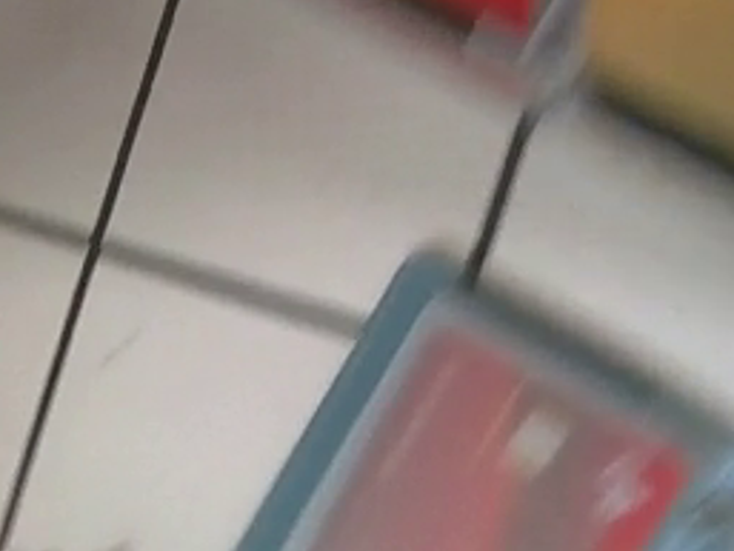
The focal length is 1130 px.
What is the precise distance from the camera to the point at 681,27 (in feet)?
0.638

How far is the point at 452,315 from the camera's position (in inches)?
8.97

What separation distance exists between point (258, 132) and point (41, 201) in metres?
0.066

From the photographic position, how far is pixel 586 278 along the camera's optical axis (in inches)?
9.07

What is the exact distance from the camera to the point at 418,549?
21.9 centimetres

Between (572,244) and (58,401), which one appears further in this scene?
(58,401)

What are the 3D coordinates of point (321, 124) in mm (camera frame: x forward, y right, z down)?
(263, -11, -34)

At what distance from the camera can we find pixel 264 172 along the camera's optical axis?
0.876 feet

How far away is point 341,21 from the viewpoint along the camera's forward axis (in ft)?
0.873

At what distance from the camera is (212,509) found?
25.5 centimetres

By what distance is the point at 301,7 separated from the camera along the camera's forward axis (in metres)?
0.272

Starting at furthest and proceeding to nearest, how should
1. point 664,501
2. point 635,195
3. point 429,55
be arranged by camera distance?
1. point 429,55
2. point 635,195
3. point 664,501

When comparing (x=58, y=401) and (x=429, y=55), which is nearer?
(x=429, y=55)

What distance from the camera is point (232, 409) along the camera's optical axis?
25.8 centimetres

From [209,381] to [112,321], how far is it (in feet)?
0.109

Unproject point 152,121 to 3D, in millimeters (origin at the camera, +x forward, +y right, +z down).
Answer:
(284, -54, -38)

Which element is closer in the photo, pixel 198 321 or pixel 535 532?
pixel 535 532

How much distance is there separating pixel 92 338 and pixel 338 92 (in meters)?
0.085

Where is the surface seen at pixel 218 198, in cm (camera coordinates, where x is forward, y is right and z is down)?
(27.1, -3.6, -1.8)

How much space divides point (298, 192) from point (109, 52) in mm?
70

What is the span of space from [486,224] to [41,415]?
4.86 inches

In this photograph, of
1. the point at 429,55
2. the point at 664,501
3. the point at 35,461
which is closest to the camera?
the point at 664,501

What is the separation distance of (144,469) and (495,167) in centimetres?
10.8
